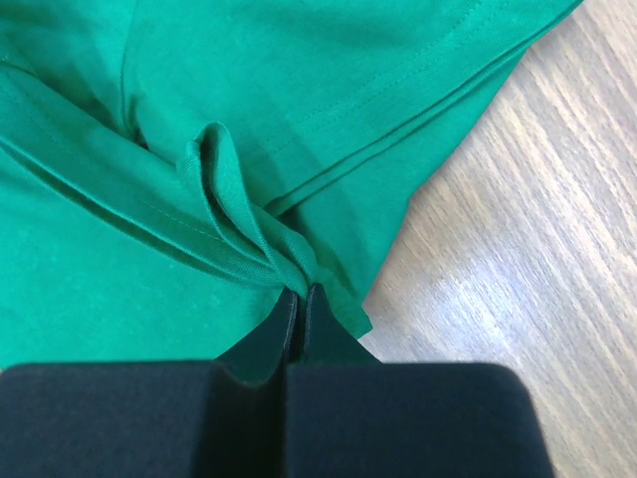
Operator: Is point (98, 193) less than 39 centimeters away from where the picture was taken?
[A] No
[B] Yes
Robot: [B]
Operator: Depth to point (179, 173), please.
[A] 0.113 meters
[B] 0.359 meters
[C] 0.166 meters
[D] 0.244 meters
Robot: [C]
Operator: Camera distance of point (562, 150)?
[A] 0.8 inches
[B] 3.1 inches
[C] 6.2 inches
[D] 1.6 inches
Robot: [C]
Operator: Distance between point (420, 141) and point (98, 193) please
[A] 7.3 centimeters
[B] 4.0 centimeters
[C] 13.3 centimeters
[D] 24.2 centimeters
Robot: [C]
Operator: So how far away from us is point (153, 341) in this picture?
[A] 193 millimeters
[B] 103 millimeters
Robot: [A]
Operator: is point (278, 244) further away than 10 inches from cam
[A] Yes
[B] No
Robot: [B]
